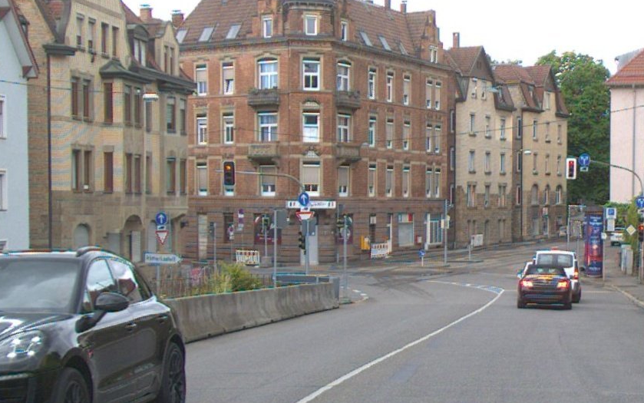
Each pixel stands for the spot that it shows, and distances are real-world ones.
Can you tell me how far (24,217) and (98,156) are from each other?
834 centimetres

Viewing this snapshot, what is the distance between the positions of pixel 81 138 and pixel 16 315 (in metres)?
51.6

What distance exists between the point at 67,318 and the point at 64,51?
50814 mm

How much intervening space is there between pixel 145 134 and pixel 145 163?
1.45m

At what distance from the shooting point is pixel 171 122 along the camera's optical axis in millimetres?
72200

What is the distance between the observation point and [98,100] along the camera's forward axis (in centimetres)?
6330

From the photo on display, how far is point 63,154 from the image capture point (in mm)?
59545

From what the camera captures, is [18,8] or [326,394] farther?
[18,8]

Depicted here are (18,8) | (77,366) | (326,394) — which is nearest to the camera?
(77,366)

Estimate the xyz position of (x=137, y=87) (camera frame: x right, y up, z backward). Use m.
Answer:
(-9.32, 5.53, -66.03)

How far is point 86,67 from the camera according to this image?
61855 millimetres

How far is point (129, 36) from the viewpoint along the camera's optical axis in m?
67.0

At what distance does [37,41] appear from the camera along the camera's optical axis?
196 feet

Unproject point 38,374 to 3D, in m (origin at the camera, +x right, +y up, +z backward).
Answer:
(-2.05, -1.21, -9.37)

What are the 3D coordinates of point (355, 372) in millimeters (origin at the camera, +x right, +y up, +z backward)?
(439, -2140, -16271)

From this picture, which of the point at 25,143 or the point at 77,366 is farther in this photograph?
the point at 25,143

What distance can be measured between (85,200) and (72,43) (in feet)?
23.9

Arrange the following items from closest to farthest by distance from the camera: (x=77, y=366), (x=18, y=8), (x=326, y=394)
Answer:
(x=77, y=366) → (x=326, y=394) → (x=18, y=8)

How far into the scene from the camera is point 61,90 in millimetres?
59534

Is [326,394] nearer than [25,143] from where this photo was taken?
Yes

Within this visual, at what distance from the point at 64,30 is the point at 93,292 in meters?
49.7

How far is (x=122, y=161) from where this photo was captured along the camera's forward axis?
6398 centimetres

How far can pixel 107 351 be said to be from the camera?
10304mm
